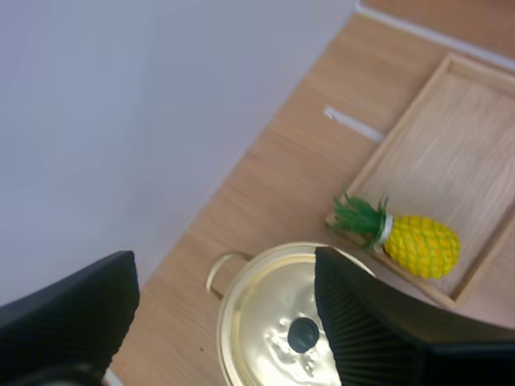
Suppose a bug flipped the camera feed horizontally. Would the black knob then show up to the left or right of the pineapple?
Right.
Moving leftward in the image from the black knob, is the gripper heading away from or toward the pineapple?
Away from.
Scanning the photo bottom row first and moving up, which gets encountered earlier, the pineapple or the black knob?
The black knob.
